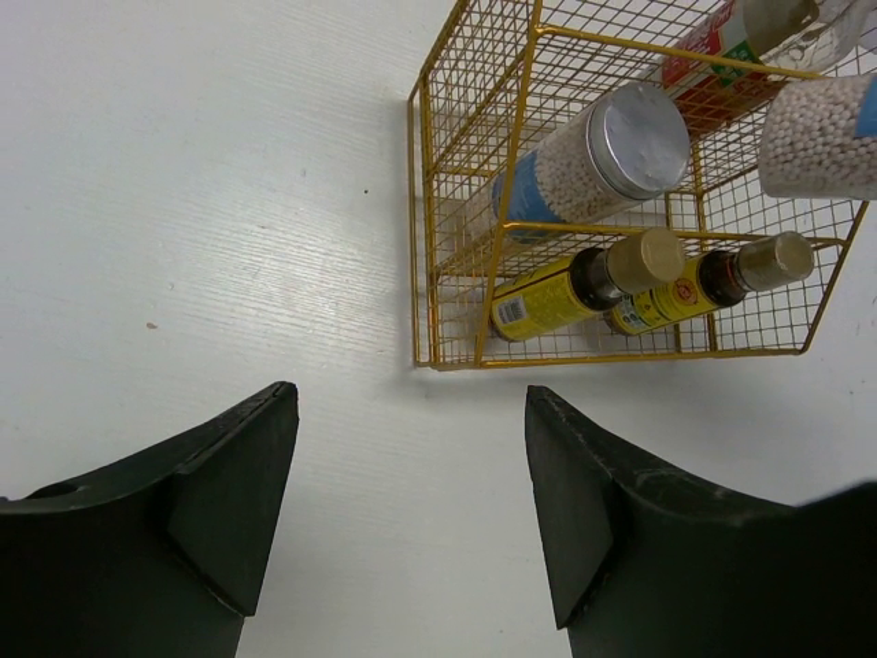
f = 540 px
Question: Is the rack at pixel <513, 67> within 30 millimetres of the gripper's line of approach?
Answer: no

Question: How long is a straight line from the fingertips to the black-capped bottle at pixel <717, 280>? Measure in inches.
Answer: 10 inches, roughly.

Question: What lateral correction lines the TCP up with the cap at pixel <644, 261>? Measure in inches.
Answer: Approximately 4 inches right.

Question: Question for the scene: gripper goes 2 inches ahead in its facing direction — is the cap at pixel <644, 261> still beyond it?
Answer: yes

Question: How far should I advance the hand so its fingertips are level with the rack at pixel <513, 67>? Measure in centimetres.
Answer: About 18 centimetres along the axis.

